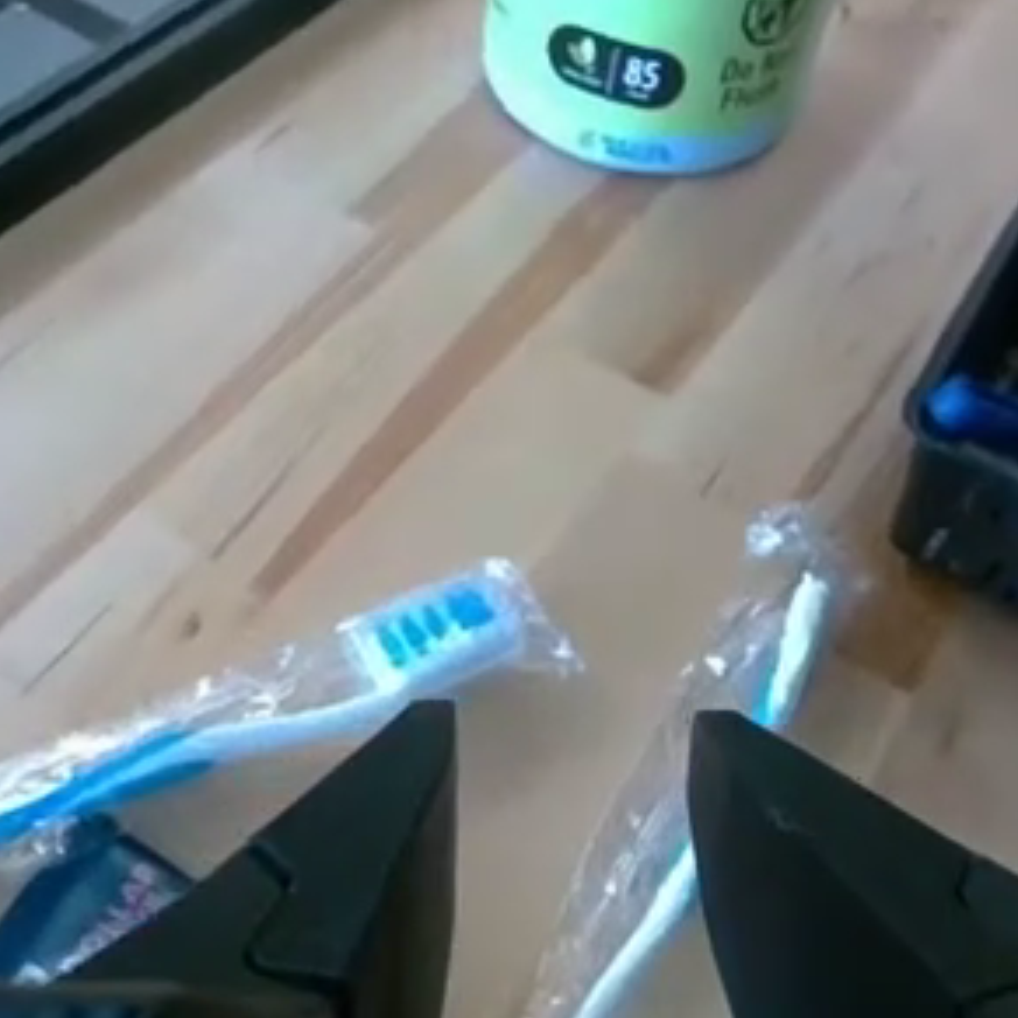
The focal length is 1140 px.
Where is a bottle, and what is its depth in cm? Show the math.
Pixel: (648, 33)
Endpoints: (484, 57), (813, 57)
Apparent size = 813 - 484 = 329 px
True size ≈ 10.2 cm
Depth = focal length × true size / apparent size = 1140 × 10.2 / 329 = 35.3 cm
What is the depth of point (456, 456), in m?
0.298
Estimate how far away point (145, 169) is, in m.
0.350
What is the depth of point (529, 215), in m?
0.350
